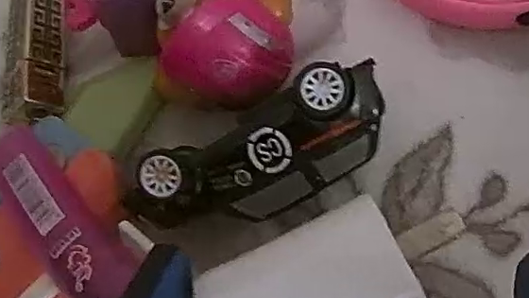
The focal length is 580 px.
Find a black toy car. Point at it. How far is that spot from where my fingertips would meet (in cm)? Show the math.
Where the fingertips would meet: at (352, 258), depth ≈ 12.9 cm
Black toy car: at (308, 134), depth ≈ 13.6 cm
Forward = object depth - fingertip depth = 13.6 - 12.9 = 0.7 cm
Right of the fingertips ≈ -1.0 cm
Down from the fingertips ≈ -2.8 cm
Total distance = √(forward² + right² + down²) = √(0.7² + (-1.0)² + (-2.8)²) = 3.1 cm
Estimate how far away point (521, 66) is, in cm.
16.4
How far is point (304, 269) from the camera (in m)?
0.110
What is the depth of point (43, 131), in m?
0.158
